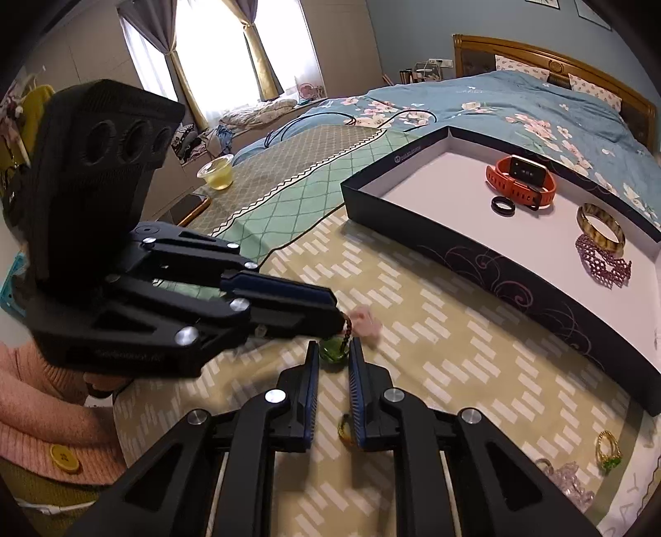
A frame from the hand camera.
Tell me the distance from the camera to the spot at pixel (512, 431). A rough figure will do. Reply in plain English.
Roughly 0.08 m.
Along the optical axis, what's the offset from the spot at pixel (410, 343) to the spot at pixel (154, 202)? A rough figure will do. Reply in plain English.
The gap is 1.38 m.
The spot at pixel (397, 230) — depth? A rough figure will do. Reply in plain English.
0.17 m from the camera.
